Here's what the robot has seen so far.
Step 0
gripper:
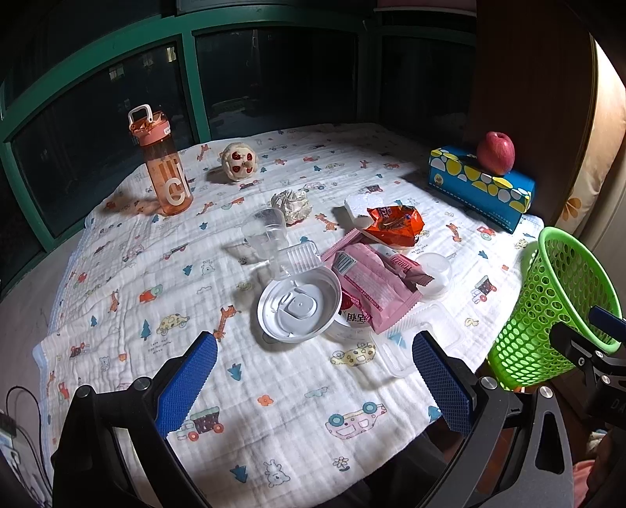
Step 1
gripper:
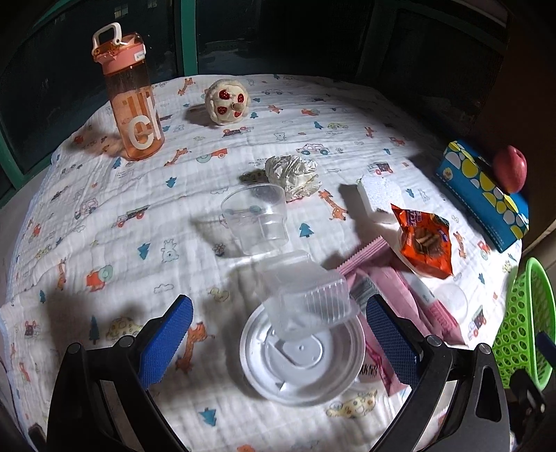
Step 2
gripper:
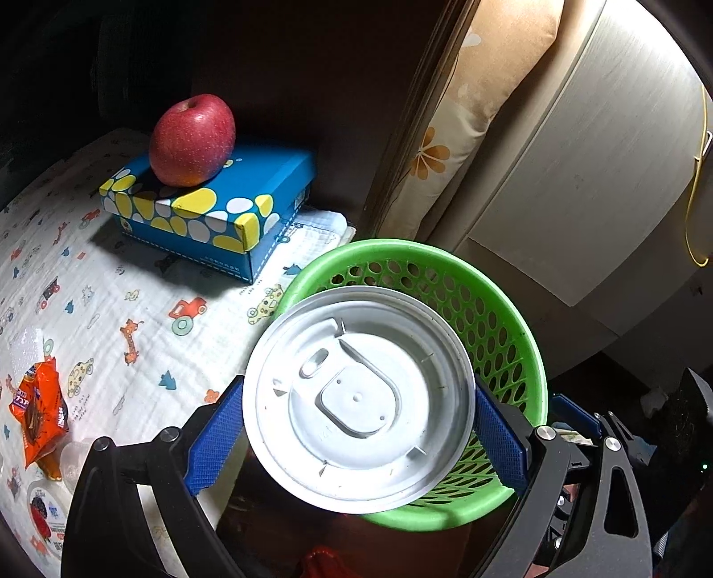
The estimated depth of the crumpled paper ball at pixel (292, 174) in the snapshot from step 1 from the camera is 21.8 cm.
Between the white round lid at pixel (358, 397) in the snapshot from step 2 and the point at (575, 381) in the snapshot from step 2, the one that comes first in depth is the white round lid at pixel (358, 397) in the snapshot from step 2.
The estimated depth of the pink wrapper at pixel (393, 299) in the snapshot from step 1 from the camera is 14.6 cm.
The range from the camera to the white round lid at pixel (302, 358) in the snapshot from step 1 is 14.7 cm.
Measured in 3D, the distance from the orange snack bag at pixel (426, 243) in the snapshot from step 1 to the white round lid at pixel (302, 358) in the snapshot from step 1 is 15.3 cm.
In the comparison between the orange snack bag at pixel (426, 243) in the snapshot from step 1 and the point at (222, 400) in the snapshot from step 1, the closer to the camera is the point at (222, 400) in the snapshot from step 1.
